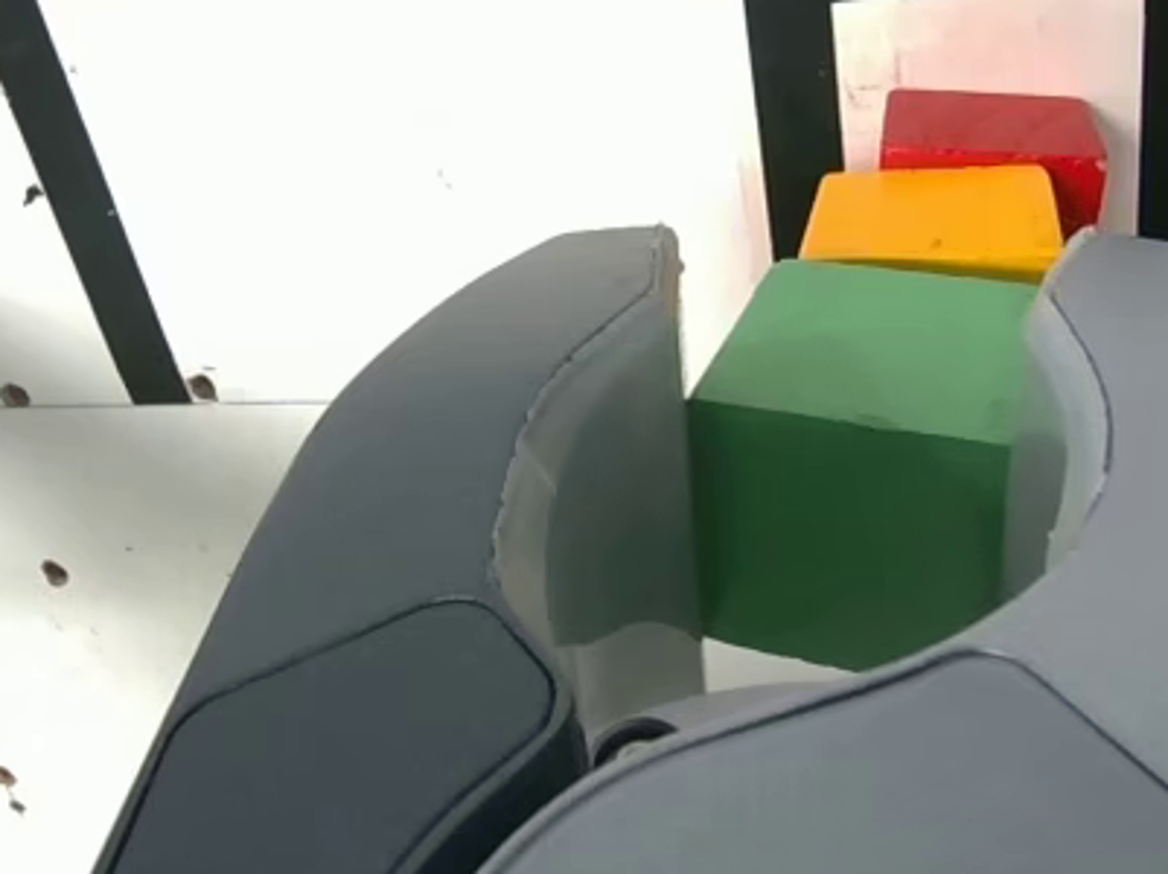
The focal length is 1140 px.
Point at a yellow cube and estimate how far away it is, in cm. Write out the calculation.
Position in the image: (983, 222)
Edge pixels: (818, 201), (1058, 225)
Span in pixels = sqrt((1058 - 818)^2 + (225 - 201)^2) = 241 px
True span: about 4.0 cm
Depth = focal length * true span / span in pixels = 1140 * 4.0 / 241 = 18.9 cm
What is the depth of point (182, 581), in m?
0.35
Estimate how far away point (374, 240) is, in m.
0.28
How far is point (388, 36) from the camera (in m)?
0.26
